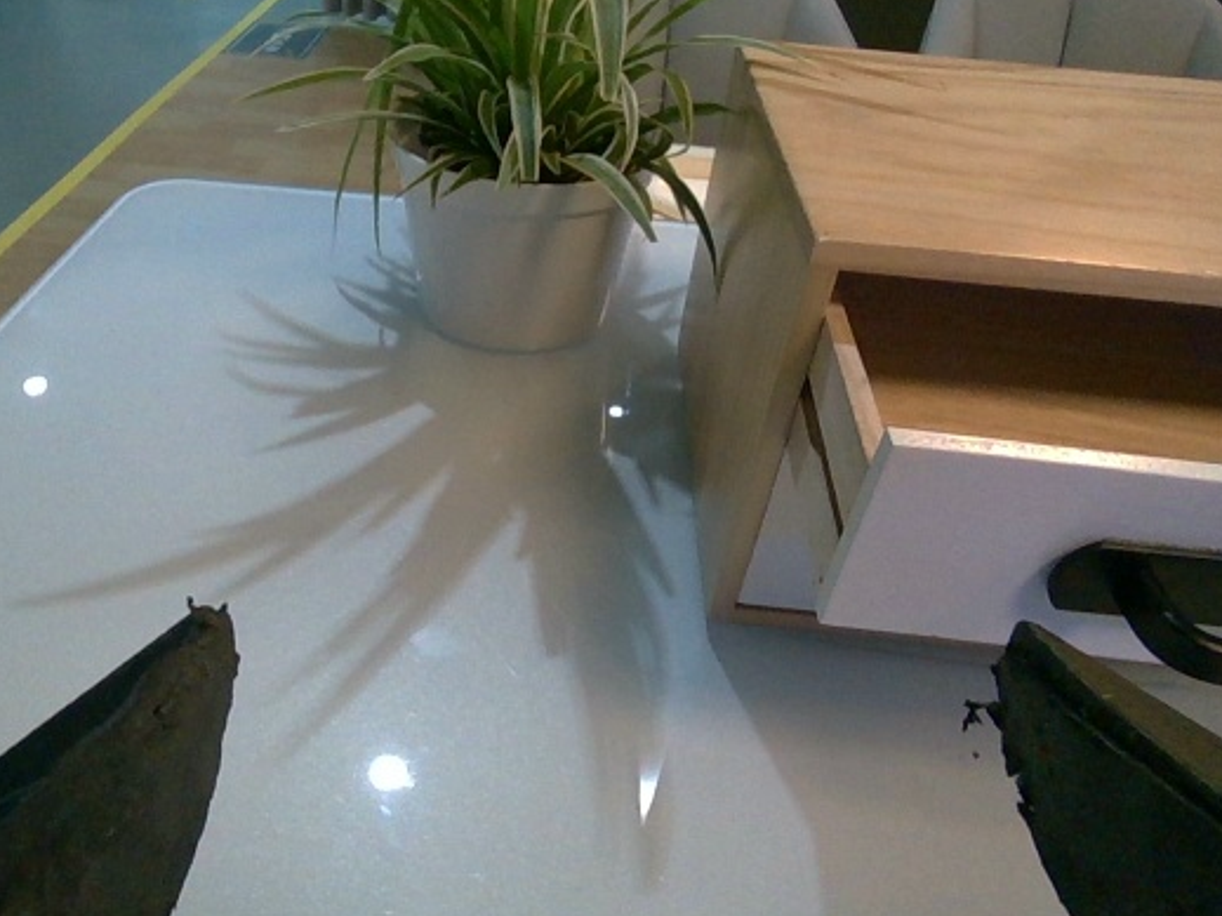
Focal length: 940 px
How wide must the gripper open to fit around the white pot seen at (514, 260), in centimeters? 13.4 cm
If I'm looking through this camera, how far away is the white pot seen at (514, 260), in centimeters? 59.2 cm
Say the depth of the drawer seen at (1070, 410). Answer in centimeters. 39.8 cm
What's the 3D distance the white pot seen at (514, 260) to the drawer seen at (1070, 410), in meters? 0.324 m
